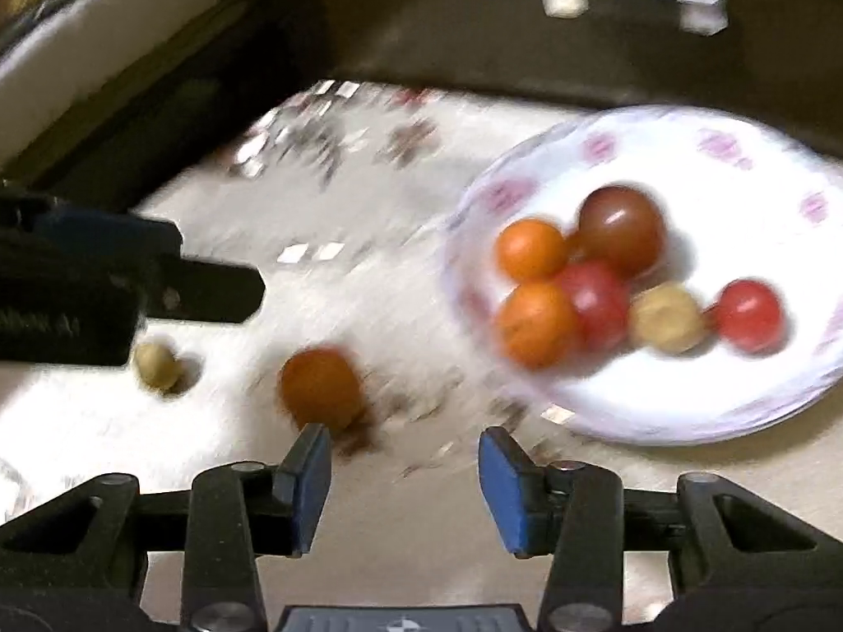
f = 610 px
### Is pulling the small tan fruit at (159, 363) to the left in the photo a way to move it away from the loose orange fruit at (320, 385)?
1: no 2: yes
2

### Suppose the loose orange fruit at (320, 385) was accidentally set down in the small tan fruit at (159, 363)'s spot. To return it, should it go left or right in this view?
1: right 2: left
1

